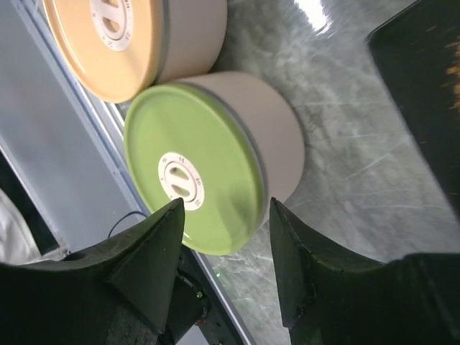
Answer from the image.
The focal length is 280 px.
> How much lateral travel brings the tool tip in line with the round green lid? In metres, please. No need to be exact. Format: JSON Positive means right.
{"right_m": -0.02}
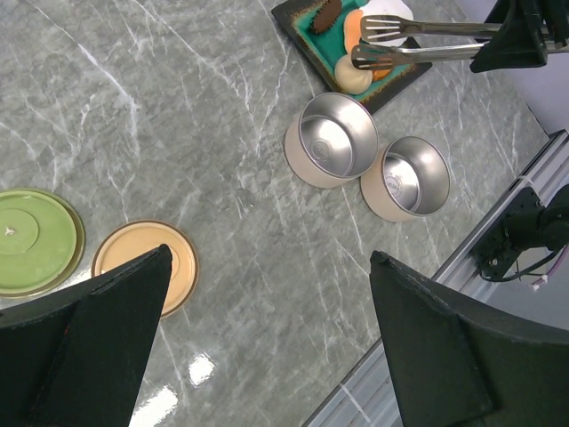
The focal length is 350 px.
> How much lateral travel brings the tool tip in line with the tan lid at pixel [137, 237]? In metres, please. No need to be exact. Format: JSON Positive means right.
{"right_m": -0.16}
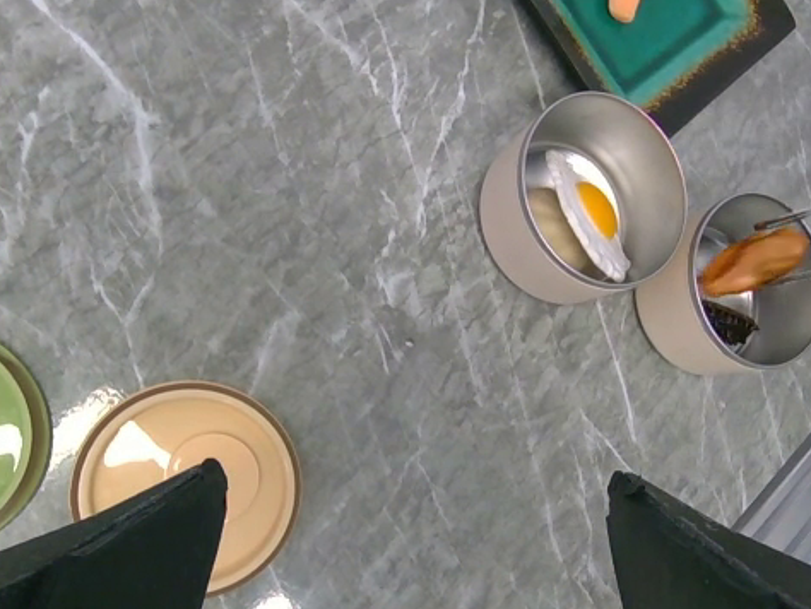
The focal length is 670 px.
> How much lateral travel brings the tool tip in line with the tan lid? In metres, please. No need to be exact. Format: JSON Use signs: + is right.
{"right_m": -0.14}
